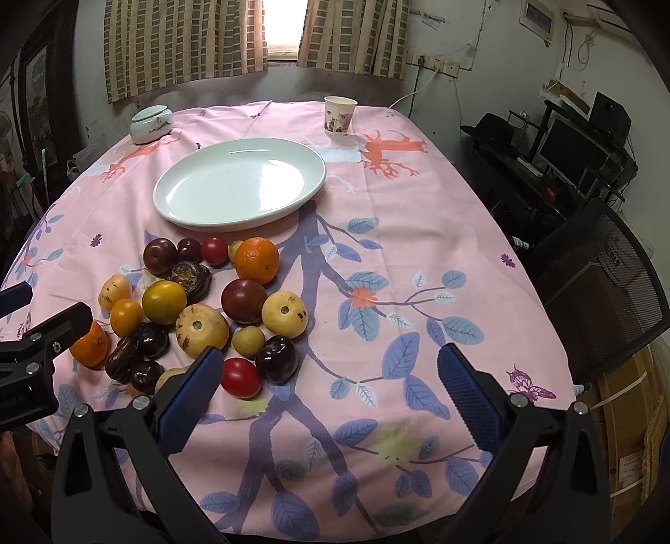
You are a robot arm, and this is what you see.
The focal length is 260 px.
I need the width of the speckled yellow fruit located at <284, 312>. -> Width-wise, the speckled yellow fruit located at <284, 312> comes in at 0.037 metres.
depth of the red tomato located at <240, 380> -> From where the picture was taken, the red tomato located at <240, 380> is about 0.164 metres away.
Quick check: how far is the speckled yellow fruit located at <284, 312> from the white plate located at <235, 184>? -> The actual distance between the speckled yellow fruit located at <284, 312> and the white plate located at <235, 184> is close to 0.254 metres.
